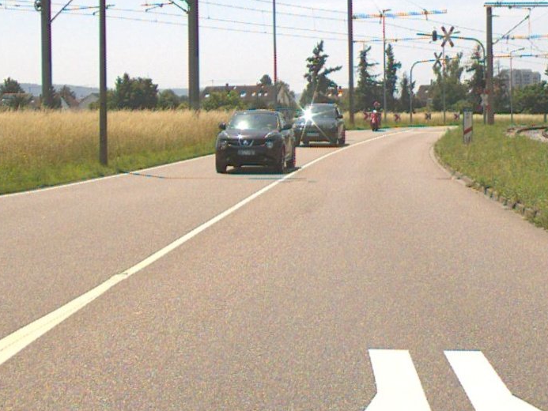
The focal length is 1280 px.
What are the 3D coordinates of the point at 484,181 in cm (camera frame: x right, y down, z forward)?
(425, -45, 2565)

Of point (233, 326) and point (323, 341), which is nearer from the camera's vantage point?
point (323, 341)

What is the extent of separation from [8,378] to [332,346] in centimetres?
221

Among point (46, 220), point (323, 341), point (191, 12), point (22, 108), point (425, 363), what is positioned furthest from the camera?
point (191, 12)

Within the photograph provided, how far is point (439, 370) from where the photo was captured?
8026 millimetres

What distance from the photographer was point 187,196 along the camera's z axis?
24689 mm

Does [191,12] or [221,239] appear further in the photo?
[191,12]

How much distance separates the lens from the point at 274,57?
62.8m

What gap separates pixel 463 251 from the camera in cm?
1507

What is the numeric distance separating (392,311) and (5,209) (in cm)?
1243

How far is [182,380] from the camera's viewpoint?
7.74 metres

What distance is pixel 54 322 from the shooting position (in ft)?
32.6

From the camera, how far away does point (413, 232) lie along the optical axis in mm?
17428

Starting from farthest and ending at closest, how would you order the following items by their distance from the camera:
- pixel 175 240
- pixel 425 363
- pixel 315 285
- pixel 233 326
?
pixel 175 240 → pixel 315 285 → pixel 233 326 → pixel 425 363

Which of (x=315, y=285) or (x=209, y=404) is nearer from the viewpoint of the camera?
(x=209, y=404)

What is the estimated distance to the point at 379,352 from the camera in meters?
8.69

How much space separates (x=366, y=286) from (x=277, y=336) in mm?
2873

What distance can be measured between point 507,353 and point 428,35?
2782 inches

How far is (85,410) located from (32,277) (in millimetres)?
5952

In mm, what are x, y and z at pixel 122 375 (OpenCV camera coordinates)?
(-919, 981, 7969)

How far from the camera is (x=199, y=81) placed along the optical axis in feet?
192

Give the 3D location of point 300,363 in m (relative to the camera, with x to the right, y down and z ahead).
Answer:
(0.17, 0.96, 8.24)

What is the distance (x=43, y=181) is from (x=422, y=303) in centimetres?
1912
